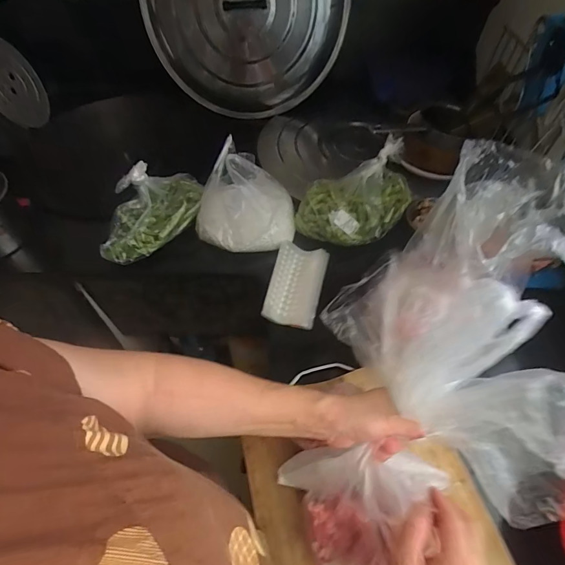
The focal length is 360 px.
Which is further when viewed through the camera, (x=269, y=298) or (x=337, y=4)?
(x=337, y=4)

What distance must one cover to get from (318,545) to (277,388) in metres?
0.181

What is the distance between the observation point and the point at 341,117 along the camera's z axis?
109.6 centimetres

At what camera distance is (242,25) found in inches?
34.09

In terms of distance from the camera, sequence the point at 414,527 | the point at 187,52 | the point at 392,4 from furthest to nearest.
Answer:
the point at 187,52
the point at 392,4
the point at 414,527

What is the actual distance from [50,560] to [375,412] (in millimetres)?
304

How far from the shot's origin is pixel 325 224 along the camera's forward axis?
2.346 ft

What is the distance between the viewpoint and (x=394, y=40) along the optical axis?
91.8cm

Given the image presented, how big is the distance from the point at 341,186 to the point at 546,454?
529mm

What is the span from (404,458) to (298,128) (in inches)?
34.87

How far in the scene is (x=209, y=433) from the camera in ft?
1.259

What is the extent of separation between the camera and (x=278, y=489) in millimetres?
471

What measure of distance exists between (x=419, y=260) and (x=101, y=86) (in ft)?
3.979

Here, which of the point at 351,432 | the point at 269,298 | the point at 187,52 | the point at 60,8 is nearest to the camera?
the point at 351,432

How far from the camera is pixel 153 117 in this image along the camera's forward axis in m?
1.143

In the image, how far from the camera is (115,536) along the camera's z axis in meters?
0.195

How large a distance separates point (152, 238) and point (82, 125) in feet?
2.551

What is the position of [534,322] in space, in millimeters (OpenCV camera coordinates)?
(235, 37, 335)

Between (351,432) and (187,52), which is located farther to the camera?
(187,52)

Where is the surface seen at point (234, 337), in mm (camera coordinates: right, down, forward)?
(-130, 150, 983)

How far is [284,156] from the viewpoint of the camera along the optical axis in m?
1.019

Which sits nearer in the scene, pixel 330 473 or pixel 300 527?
pixel 330 473

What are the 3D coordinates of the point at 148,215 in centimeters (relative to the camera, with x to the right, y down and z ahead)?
(-26.9, -13.4, 71.8)
